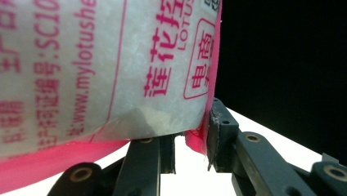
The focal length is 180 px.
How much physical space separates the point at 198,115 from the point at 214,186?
137mm

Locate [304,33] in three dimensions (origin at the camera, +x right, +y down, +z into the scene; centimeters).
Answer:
(21.6, -10.8, 29.2)

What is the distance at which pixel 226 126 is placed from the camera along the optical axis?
0.073 metres

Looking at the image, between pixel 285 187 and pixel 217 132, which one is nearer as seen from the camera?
pixel 285 187

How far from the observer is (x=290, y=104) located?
0.322 m

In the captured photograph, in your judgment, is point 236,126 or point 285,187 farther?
point 236,126

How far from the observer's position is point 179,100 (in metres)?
0.070

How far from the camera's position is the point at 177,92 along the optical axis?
0.222 ft

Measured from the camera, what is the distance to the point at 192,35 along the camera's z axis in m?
0.059

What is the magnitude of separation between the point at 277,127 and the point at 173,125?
0.338 m

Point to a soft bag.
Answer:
[102, 69]

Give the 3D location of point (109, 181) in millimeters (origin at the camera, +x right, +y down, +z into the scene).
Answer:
(-22, 29, 61)

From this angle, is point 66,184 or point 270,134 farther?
point 270,134

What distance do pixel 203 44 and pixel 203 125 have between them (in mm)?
41

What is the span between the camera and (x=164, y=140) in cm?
7.9

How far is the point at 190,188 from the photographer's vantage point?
0.175 metres

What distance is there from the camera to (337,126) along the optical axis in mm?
286
